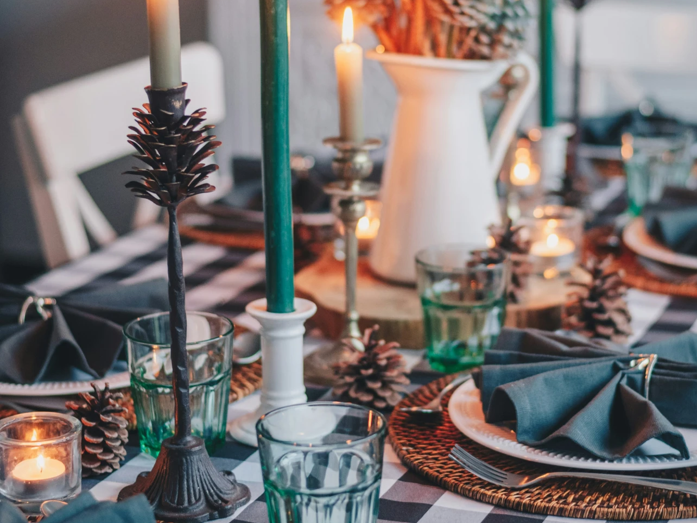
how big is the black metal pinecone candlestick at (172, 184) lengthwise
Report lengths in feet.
0.9 feet

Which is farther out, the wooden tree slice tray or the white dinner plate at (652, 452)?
The wooden tree slice tray

